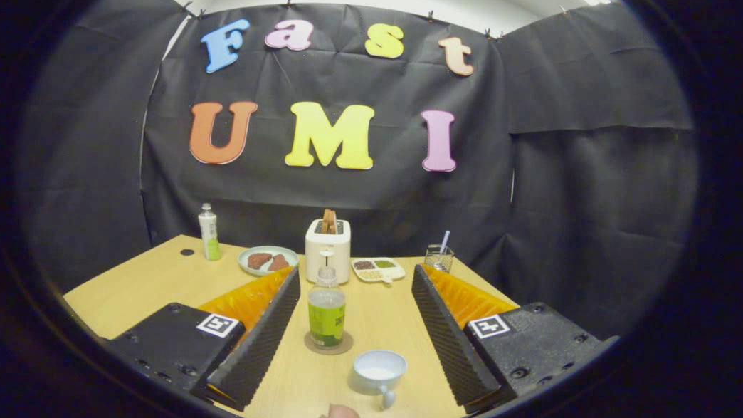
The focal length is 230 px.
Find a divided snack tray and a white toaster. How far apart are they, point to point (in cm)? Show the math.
Divided snack tray: pixel (378, 268), depth: about 68.1 cm
White toaster: pixel (327, 249), depth: about 56.6 cm
Offset in the image plane: about 19.0 cm
Depth offset = 68.1 - 56.6 = 11.5 cm
Distance = sqrt(offset in the image plane^2 + depth offset^2) = sqrt(19.0^2 + 11.5^2) = 22.2 cm
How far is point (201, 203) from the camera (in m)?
0.80
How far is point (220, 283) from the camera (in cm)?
47.8
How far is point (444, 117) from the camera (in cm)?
92.9
